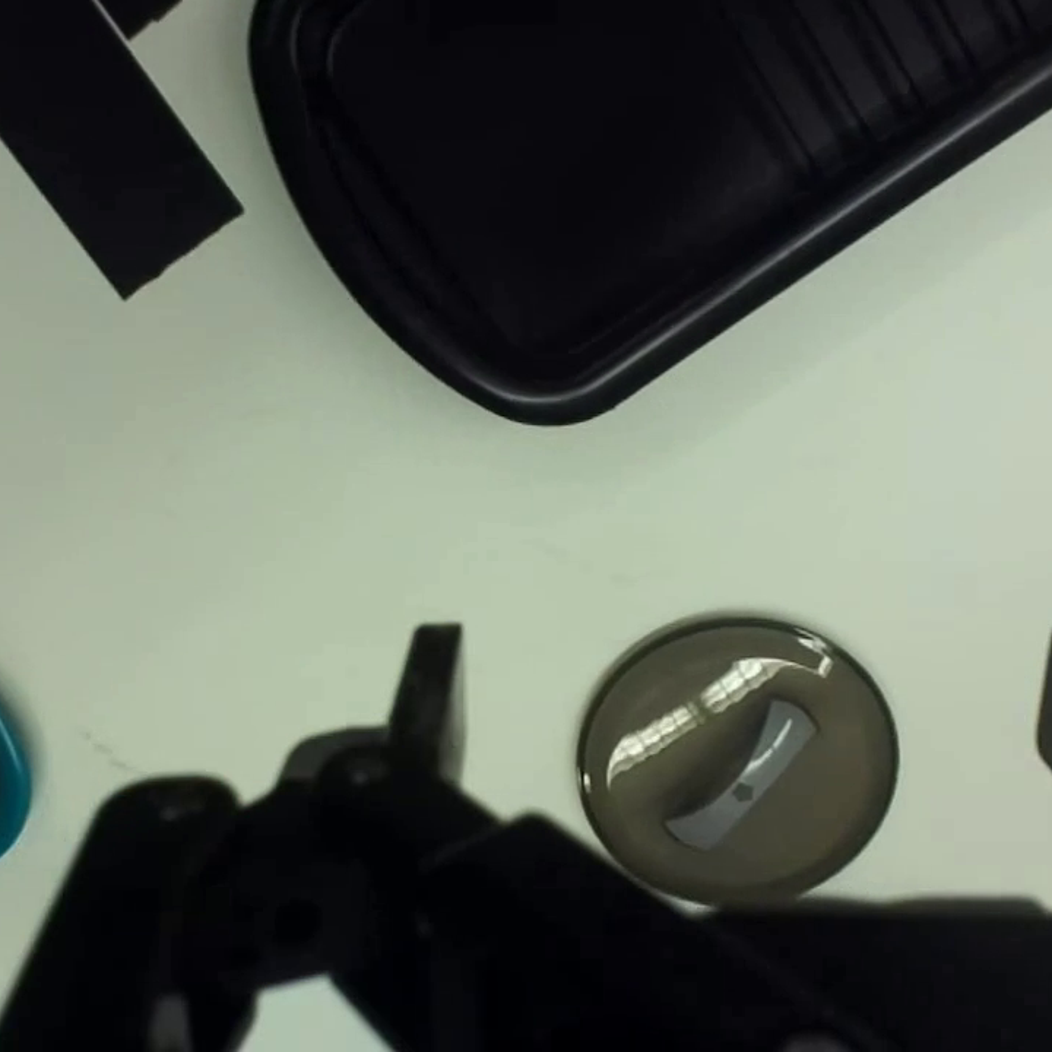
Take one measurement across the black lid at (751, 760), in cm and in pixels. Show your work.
Actual size: about 11.4 cm
Edges: (577, 760), (897, 760)
Apparent size = 897 - 577 = 320 px
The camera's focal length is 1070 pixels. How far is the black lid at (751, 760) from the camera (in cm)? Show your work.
Distance = focal length * actual size / apparent size = 1070 * 11.4 / 320 = 38.1 cm
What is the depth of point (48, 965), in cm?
8.8
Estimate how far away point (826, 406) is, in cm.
35.1
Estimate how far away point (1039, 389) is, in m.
0.347
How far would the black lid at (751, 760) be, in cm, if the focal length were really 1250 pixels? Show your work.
Distance = focal length * actual size / apparent size = 1250 * 11.4 / 320 = 44.5 cm
